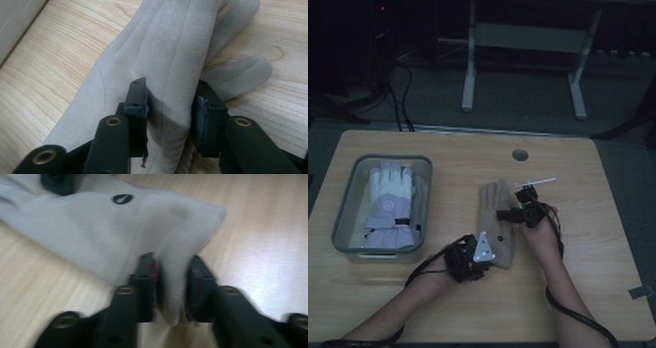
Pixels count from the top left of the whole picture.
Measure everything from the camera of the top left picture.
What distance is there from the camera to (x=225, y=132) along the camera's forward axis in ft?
0.22

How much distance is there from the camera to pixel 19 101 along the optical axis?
167 millimetres

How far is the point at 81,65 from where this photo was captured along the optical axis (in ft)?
0.52

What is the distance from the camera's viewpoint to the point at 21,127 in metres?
0.16

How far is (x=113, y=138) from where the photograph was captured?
0.201ft

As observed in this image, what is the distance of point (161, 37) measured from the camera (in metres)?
0.09

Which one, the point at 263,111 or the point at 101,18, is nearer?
the point at 263,111

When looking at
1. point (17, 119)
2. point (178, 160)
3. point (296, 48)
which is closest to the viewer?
point (178, 160)

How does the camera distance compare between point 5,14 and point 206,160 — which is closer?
point 206,160

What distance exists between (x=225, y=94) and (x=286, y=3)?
8.3cm

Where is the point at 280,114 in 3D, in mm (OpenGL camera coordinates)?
(70, -15, -101)

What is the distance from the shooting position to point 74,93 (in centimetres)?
14.7

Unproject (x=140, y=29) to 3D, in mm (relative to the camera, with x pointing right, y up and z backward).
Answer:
(-10, 44, -137)

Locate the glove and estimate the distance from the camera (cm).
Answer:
(172, 39), 9.0 cm

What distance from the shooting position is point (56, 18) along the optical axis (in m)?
0.19

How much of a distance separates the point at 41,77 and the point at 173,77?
0.469 ft

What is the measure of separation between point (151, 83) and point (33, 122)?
123 mm
